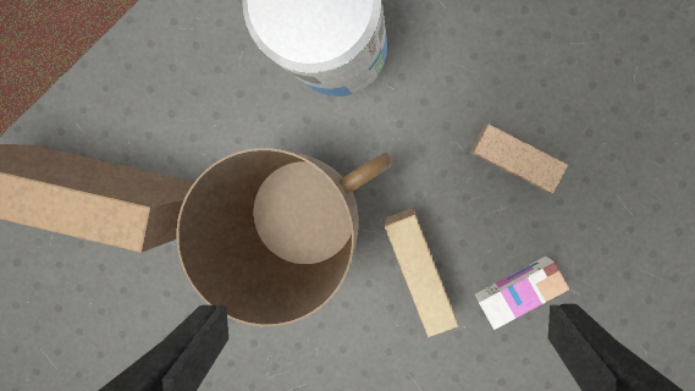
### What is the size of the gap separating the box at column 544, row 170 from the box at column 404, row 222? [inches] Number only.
2.4

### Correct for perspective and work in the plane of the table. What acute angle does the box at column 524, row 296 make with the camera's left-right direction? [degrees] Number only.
30

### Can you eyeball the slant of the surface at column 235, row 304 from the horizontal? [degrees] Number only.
88

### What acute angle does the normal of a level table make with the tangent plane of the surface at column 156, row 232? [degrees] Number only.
0

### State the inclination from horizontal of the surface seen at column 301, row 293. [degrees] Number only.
86

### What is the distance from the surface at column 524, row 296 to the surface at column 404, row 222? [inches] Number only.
4.2

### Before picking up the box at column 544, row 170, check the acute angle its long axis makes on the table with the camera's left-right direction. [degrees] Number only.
27

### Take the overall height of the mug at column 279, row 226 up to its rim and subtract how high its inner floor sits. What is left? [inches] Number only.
4.0

